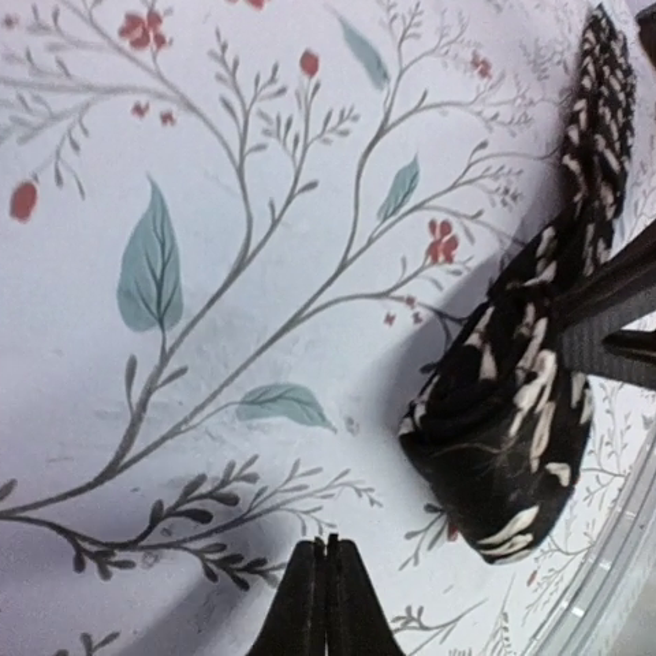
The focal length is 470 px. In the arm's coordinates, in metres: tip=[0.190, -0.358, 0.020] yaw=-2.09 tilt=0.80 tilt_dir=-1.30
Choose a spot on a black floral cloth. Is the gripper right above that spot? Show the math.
Black floral cloth: at (495, 431)
Spot straight below the gripper: (293, 539)
Offset right in the image: about 0.036 m
Offset up in the image: about 0.026 m
Image right, in the arm's axes = (cos(yaw), sin(yaw)) = (cos(-2.09), sin(-2.09)) = (-0.496, -0.868)
Image up, in the arm's axes = (-sin(yaw), cos(yaw)) = (0.868, -0.496)
Move = offset right * image right + offset up * image up = 0.036 * (-0.496, -0.868) + 0.026 * (0.868, -0.496) = (0.005, -0.044) m
New position = tip + move = (0.190, -0.358) + (0.005, -0.044) = (0.195, -0.402) m
Length of the move = sqrt(0.005^2 + (-0.044)^2) = 0.044 m
Lined up (within 0.02 m)? 0.044 >= 0.02, so no
